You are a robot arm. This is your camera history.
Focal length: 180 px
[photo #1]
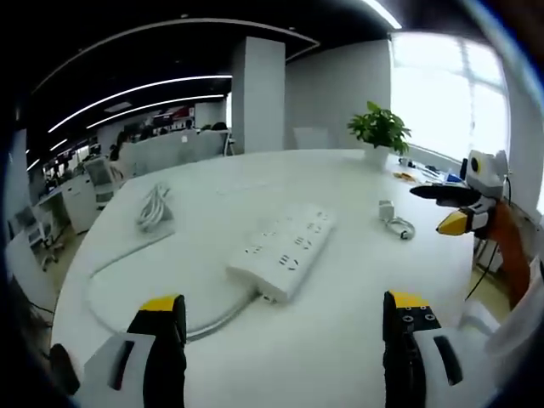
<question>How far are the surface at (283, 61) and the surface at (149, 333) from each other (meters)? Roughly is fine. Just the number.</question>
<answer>3.71</answer>
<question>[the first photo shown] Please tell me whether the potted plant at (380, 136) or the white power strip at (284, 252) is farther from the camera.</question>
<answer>potted plant</answer>
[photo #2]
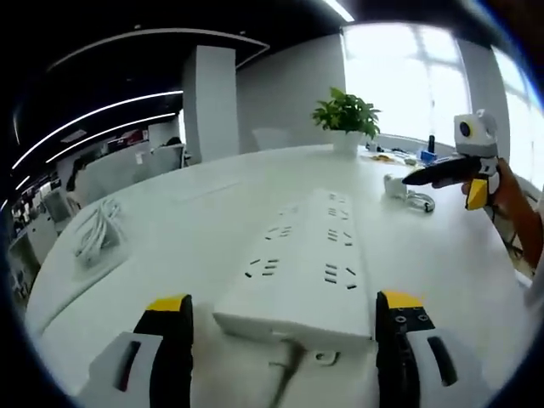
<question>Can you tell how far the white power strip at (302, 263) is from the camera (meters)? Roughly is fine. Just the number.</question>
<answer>0.10</answer>
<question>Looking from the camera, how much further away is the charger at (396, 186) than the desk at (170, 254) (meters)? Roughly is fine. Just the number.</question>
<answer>0.12</answer>
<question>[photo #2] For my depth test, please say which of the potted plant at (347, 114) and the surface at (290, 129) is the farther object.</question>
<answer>surface at (290, 129)</answer>
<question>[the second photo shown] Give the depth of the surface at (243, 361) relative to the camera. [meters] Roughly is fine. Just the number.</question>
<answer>0.07</answer>
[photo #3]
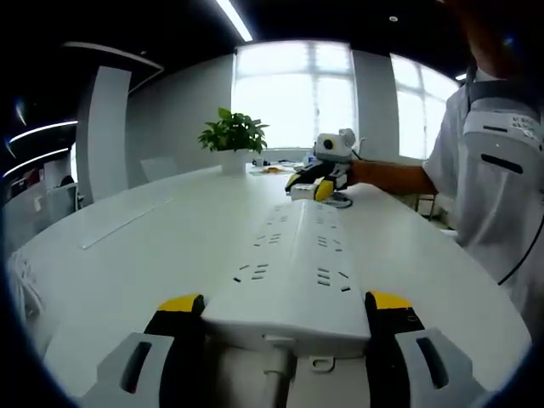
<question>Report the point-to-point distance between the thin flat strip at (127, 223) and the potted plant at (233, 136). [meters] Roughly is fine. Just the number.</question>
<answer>0.71</answer>
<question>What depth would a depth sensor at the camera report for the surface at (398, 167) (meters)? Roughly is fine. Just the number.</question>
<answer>0.38</answer>
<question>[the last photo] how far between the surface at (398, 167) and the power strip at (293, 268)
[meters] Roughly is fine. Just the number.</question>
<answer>0.43</answer>
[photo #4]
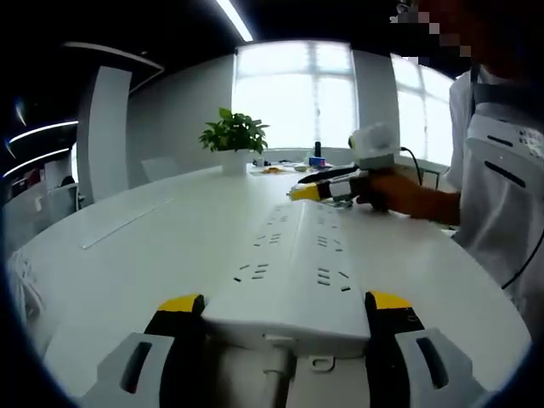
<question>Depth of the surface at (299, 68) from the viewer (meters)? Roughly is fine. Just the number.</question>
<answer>1.97</answer>
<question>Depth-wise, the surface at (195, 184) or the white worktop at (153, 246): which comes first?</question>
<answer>white worktop at (153, 246)</answer>
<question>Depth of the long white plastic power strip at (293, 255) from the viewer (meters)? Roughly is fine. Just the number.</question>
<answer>0.13</answer>
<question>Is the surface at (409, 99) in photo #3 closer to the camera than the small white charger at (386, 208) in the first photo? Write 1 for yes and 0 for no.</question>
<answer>0</answer>
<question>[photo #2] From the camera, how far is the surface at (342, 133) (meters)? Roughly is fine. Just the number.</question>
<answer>0.78</answer>
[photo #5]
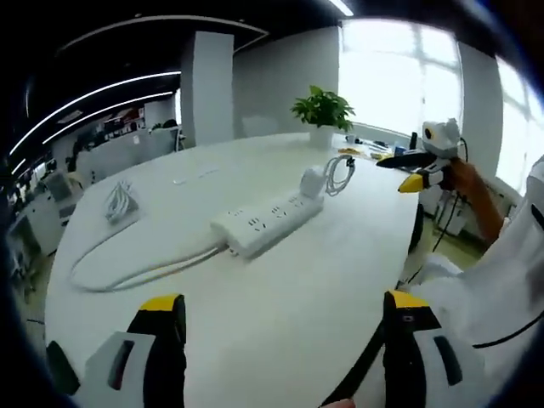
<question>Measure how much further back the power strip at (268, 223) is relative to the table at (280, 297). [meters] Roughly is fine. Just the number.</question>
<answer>0.08</answer>
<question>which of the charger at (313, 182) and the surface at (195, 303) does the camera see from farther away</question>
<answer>charger at (313, 182)</answer>
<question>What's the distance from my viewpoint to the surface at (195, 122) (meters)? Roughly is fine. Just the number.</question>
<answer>2.44</answer>
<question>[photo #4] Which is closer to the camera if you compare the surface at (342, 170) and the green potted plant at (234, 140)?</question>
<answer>surface at (342, 170)</answer>
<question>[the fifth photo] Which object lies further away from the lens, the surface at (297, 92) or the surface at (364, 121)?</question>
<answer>surface at (297, 92)</answer>
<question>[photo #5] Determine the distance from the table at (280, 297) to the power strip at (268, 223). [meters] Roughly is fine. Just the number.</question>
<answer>0.11</answer>
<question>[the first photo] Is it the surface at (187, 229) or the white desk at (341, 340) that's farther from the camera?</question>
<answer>surface at (187, 229)</answer>
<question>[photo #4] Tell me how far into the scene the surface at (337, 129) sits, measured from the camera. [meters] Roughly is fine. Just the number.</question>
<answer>2.27</answer>
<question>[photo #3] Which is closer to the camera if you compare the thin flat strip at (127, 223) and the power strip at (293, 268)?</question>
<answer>power strip</answer>
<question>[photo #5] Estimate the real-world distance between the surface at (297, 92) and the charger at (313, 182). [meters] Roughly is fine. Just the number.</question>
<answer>2.78</answer>
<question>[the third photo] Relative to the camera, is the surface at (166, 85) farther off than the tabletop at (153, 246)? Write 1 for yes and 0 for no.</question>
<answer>1</answer>
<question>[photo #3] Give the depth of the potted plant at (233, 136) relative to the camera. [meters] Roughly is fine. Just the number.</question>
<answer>0.83</answer>
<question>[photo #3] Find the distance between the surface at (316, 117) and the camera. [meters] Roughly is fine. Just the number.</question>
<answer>2.24</answer>
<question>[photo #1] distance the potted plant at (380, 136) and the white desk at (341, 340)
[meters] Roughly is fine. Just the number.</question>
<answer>0.93</answer>
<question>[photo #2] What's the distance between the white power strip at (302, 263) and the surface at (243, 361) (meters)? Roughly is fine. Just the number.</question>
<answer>0.07</answer>
